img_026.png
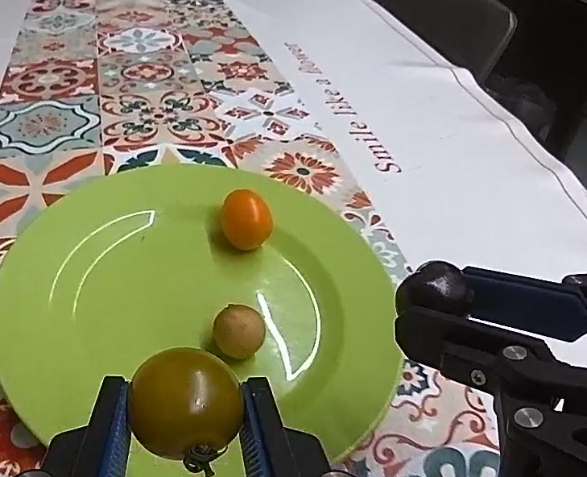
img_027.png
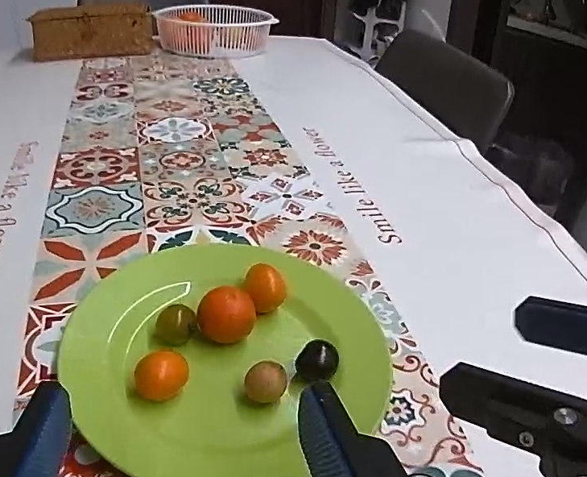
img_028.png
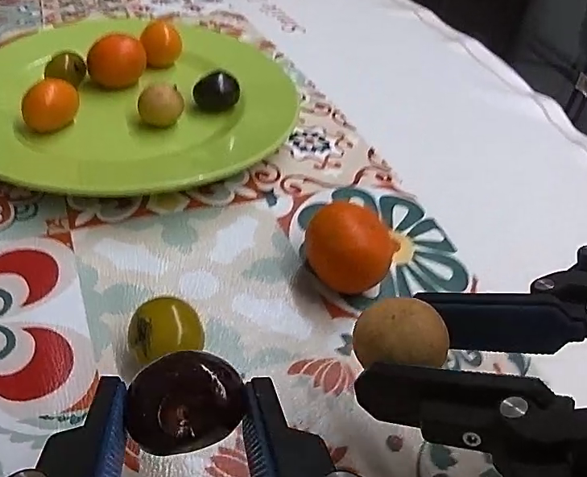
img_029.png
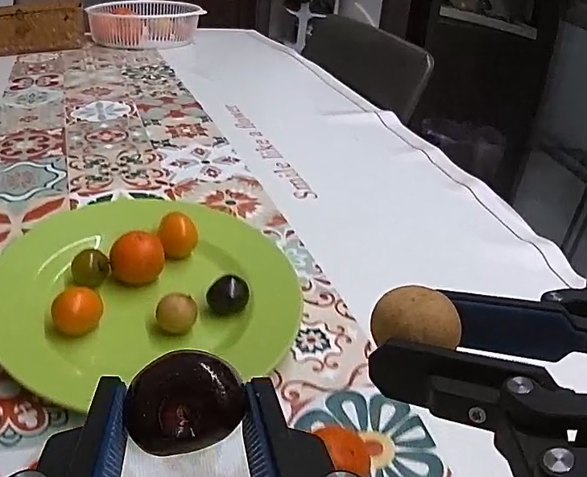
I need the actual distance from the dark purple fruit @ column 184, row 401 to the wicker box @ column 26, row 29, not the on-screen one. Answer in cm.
approx 102.6 cm
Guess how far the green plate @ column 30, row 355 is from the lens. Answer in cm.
Around 25.5 cm.
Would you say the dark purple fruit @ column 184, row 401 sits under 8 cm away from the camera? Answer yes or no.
No
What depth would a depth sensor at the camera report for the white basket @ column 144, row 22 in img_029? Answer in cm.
The depth is 90.2 cm.
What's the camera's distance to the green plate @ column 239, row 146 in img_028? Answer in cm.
Depth: 25.5 cm.
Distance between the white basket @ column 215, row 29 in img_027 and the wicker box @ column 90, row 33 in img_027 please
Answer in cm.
Somewhere around 25.7 cm.
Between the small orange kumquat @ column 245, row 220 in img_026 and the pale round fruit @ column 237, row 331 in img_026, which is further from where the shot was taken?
I'd go with the small orange kumquat.
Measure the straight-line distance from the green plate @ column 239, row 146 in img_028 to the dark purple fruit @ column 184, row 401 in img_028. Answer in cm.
That's roughly 17.2 cm.
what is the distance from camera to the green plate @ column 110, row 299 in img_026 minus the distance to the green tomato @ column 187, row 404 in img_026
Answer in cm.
My estimate is 14.9 cm.
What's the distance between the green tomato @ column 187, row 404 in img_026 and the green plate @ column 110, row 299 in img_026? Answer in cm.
Approximately 16.6 cm.
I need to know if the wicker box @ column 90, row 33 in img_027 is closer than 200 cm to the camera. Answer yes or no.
Yes
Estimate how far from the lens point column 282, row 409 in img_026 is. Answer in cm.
Maybe 22.4 cm.
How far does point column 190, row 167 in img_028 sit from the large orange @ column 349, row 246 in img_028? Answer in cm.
About 8.8 cm.
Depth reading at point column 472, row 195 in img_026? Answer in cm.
Close to 41.8 cm.
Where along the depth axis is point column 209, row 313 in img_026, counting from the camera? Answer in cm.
It's roughly 26.0 cm from the lens.
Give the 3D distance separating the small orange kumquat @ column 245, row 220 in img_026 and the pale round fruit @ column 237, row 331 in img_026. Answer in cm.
Just about 7.7 cm.
